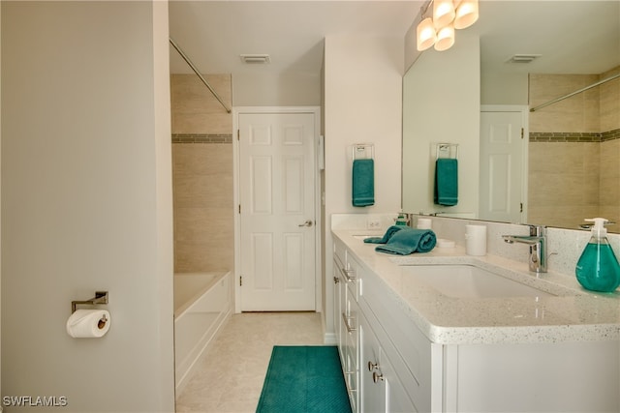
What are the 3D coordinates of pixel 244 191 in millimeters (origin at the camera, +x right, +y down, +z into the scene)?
(-669, -149, 2686)

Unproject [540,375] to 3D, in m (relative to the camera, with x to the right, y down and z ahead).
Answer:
(0.42, 0.31, 0.47)

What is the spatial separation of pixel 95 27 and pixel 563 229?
74.7 inches

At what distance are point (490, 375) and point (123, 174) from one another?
135 cm

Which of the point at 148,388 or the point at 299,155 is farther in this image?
the point at 299,155

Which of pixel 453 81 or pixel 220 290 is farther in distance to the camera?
pixel 220 290

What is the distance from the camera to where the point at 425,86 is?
1690 millimetres

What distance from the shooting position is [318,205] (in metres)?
2.67

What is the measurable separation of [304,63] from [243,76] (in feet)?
2.14

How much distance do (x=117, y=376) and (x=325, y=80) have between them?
2149 mm

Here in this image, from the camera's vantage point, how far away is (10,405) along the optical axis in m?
1.14

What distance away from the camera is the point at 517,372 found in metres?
0.47

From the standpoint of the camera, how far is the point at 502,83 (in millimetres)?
1015

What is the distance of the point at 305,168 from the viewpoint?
8.79 ft

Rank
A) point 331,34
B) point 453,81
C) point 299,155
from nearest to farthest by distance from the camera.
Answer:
point 453,81 → point 331,34 → point 299,155

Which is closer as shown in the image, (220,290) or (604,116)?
(604,116)

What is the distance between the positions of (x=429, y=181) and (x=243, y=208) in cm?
177

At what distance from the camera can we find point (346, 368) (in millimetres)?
1454

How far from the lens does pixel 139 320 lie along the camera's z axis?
44.4 inches

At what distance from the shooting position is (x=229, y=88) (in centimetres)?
264

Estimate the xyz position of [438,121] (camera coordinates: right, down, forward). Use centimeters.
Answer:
(76, -50, 155)

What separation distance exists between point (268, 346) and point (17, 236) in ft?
5.30

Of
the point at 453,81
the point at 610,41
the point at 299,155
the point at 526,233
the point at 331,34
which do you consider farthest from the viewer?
the point at 299,155
